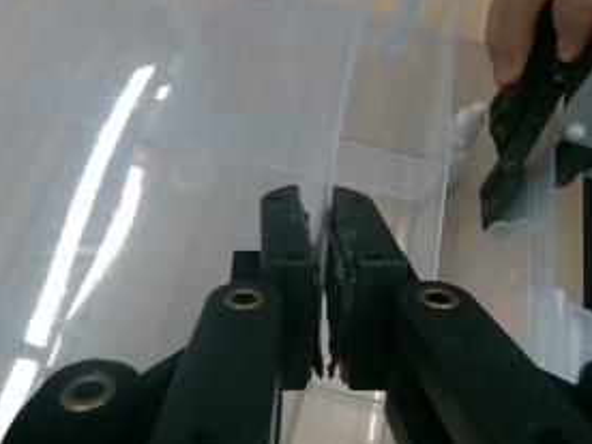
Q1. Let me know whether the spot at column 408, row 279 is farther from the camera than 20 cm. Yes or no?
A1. No

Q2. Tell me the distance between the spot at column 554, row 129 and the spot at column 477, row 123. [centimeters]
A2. I get 4.3 cm.

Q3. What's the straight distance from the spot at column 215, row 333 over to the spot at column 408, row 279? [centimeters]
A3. Best guess: 3.7 cm.

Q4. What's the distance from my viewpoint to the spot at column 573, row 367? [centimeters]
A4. Around 22.7 cm.

